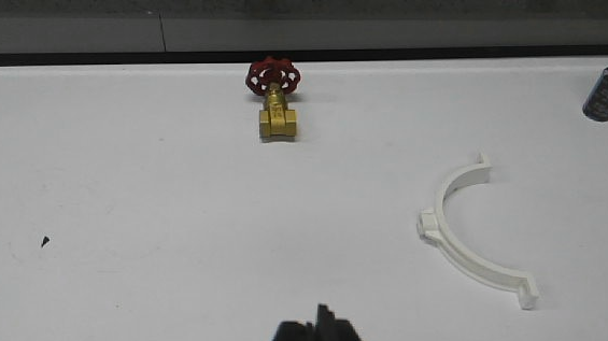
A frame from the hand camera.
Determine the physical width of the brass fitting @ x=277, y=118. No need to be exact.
3 cm

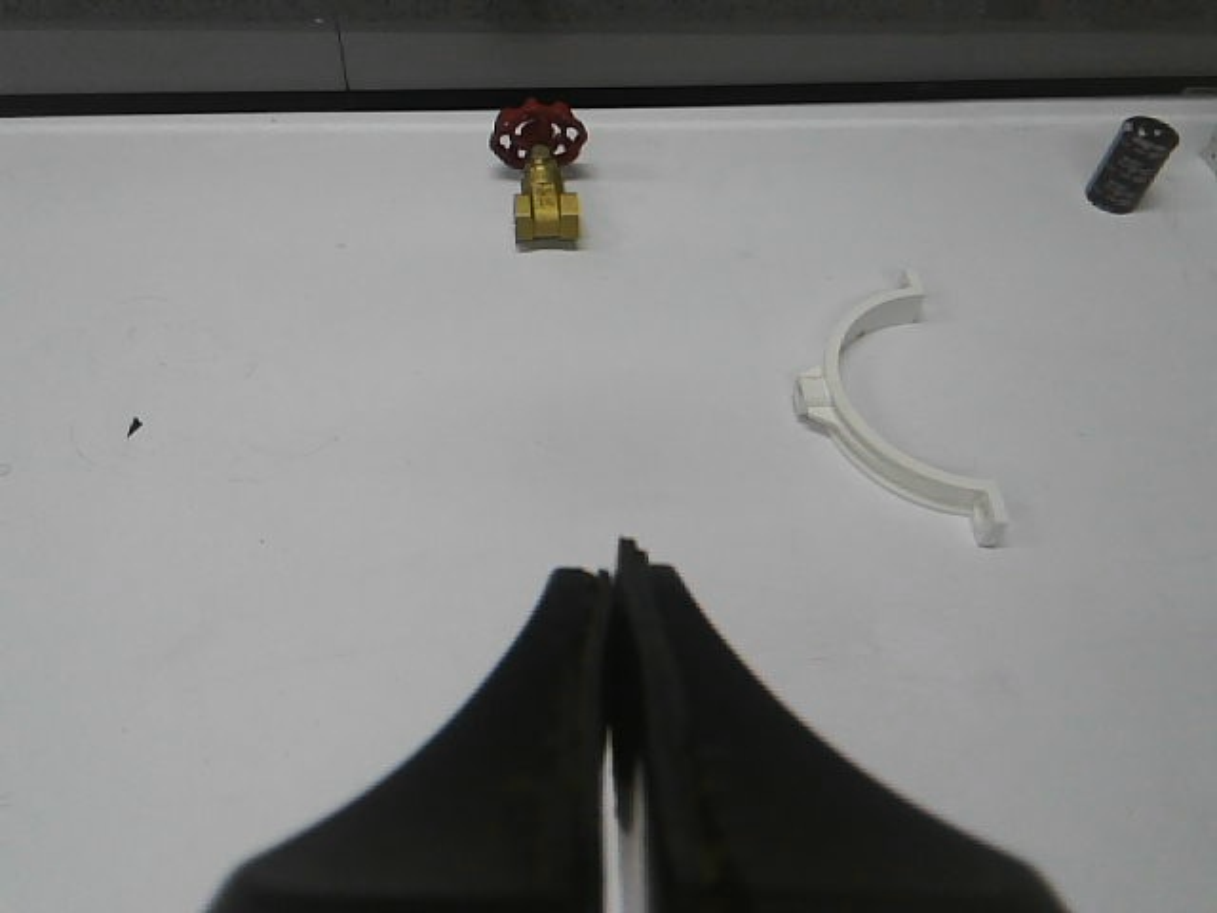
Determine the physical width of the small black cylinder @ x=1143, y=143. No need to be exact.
3 cm

